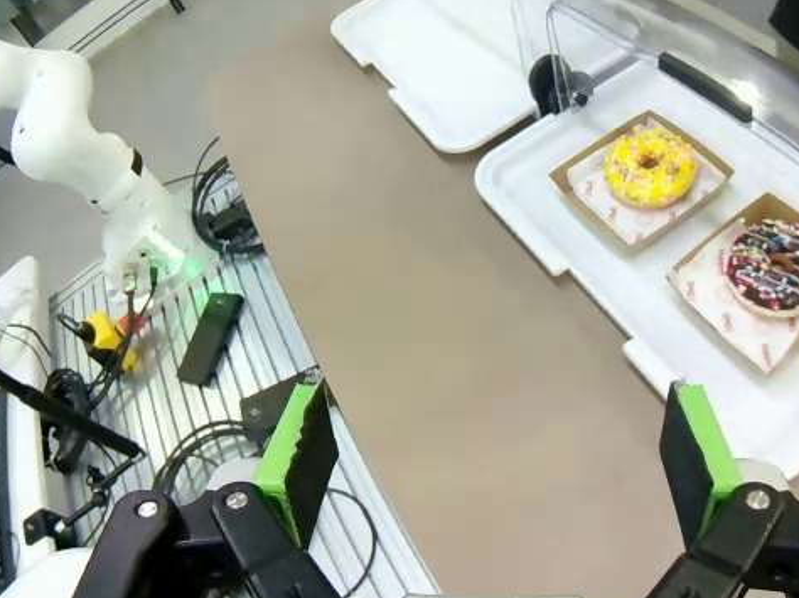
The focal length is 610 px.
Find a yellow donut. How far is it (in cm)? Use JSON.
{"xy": [651, 167], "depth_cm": 60.4}
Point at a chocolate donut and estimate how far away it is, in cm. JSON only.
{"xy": [777, 263], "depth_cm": 48.4}
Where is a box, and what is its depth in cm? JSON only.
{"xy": [762, 339], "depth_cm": 47.8}
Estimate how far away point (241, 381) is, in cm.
78.9
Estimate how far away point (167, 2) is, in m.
3.656
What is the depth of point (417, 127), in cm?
78.4
